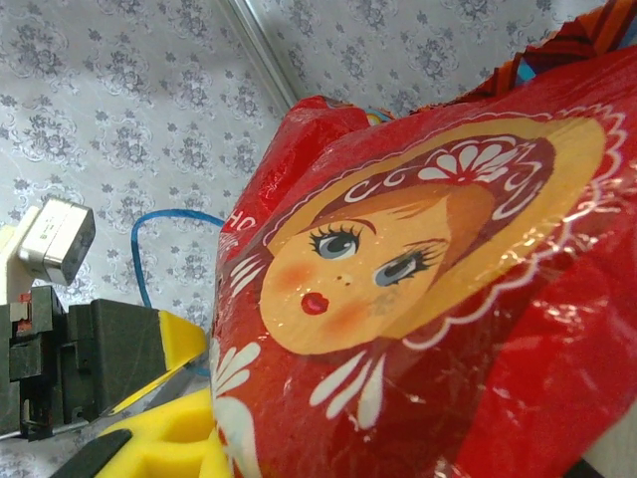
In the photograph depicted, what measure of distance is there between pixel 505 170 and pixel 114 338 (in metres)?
0.211

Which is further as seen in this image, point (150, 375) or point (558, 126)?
point (150, 375)

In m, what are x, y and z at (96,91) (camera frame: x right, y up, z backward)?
(-0.260, 0.172, -0.447)

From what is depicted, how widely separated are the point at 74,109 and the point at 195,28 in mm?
187

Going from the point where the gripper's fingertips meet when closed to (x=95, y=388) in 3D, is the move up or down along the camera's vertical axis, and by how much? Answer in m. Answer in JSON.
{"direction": "down", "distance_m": 0.043}

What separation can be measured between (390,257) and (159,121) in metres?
0.517

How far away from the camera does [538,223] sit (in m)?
0.052

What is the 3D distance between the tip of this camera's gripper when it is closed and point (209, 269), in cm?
56.1

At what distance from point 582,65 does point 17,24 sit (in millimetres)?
504

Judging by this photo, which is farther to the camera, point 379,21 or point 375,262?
point 379,21

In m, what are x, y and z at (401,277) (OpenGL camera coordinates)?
(0.013, -0.006, -0.062)

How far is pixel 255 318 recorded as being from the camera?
0.071 meters

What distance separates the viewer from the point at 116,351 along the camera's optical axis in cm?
20.6

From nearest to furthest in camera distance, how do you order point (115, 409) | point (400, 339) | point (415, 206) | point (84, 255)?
point (400, 339), point (415, 206), point (115, 409), point (84, 255)

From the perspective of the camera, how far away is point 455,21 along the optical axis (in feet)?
1.243

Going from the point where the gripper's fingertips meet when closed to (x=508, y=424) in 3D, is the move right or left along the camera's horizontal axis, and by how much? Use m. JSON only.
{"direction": "right", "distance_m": 0.021}

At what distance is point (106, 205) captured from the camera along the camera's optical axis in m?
0.490

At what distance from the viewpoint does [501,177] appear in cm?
6.5

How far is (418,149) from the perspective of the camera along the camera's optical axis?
88 mm

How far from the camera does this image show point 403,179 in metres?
0.082

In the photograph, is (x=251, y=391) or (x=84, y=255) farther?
(x=84, y=255)

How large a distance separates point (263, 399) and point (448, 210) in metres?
0.044

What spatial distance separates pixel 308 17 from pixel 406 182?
1.624ft

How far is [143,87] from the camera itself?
48.2 cm

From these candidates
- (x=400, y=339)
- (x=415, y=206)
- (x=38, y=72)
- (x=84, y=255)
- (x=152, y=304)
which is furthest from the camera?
(x=152, y=304)

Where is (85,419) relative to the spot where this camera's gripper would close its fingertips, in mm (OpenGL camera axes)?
(-119, -55, -100)

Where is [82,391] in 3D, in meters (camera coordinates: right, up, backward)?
(-0.124, -0.080, -0.201)
